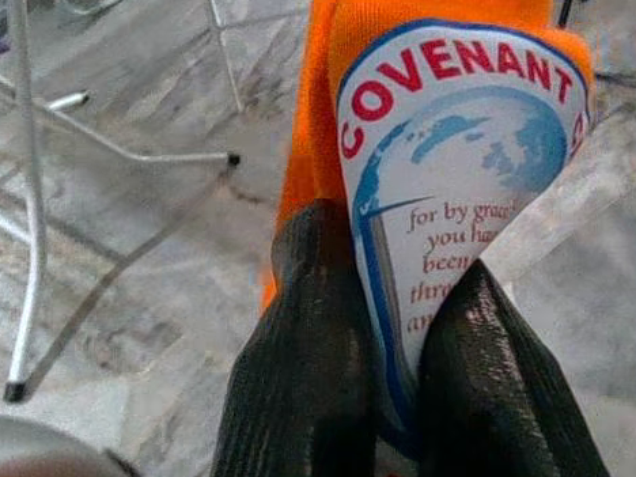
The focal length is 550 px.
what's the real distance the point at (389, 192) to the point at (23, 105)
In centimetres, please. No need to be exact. Around 88 cm.
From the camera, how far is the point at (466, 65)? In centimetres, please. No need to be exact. Depth: 6 cm.
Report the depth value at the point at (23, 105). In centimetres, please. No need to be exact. Estimated at 80 cm.
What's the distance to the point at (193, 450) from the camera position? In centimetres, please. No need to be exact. Estimated at 81 cm.
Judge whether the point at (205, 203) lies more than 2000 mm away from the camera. No
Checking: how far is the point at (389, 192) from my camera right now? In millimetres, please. That's 62 mm.
